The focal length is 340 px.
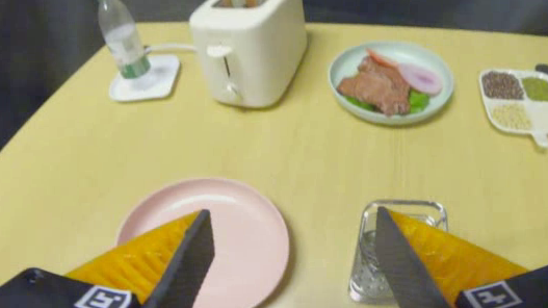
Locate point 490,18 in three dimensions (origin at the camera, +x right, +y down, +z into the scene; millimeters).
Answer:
(485, -323, 589)

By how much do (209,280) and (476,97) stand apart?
49.1cm

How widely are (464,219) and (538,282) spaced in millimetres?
334

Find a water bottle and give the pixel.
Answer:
(120,39)

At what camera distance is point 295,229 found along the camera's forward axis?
1.300ft

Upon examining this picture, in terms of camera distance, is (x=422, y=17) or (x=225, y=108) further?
(x=422, y=17)

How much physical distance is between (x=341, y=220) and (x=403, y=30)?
0.490 metres

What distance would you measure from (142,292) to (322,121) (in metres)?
0.438

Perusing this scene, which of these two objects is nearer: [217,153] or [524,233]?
[524,233]

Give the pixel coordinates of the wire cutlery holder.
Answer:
(367, 268)

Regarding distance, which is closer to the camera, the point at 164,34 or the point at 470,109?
the point at 470,109

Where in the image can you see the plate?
[226, 242]

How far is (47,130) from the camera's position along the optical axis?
565 mm

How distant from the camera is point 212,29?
429mm

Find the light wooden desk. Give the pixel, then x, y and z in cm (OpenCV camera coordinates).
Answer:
(314,154), at (5.5, 0.2, 46.6)

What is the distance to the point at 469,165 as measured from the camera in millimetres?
405

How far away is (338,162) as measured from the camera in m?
0.451

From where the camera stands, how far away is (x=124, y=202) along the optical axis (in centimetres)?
44.7

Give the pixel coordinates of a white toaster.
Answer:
[249, 49]

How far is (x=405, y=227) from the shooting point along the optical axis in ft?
0.425

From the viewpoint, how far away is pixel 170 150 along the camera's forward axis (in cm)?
50.4

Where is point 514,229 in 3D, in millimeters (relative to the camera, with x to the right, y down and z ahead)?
(283, 125, 333)

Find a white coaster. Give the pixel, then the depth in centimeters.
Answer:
(146, 79), 60.1 centimeters
